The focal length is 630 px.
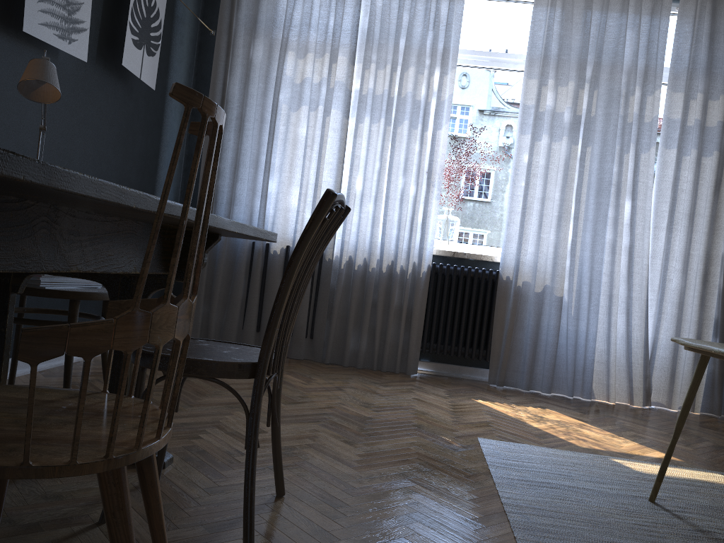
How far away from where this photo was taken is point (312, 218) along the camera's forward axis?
1.38 meters

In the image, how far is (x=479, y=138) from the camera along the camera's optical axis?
441 cm

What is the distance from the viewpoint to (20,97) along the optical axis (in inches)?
102

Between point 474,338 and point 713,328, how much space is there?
1.45 meters

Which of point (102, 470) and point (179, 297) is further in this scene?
point (179, 297)

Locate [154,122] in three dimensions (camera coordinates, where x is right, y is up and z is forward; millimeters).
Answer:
(-1276, 977, 3855)

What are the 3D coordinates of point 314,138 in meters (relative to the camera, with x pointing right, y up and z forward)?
(-0.32, 0.95, 4.16)

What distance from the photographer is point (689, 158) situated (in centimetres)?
388

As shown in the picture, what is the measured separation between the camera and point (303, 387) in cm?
324

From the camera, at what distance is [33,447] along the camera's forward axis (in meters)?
0.77

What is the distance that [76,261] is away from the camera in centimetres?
130

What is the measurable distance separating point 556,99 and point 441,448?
2.54 metres

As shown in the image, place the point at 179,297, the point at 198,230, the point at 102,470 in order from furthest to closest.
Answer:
1. the point at 179,297
2. the point at 198,230
3. the point at 102,470

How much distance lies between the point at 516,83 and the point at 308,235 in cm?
348

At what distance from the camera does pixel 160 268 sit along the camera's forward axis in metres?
1.74

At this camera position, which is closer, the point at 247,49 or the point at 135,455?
the point at 135,455

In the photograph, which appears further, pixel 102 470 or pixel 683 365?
pixel 683 365

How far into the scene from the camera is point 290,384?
3269 millimetres

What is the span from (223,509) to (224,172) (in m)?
3.00

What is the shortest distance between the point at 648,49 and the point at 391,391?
8.69ft

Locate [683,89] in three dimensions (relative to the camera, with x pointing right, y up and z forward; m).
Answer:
(2.01, 1.20, 3.91)

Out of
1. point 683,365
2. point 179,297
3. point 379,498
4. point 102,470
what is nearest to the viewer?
point 102,470

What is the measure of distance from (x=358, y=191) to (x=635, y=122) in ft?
5.91
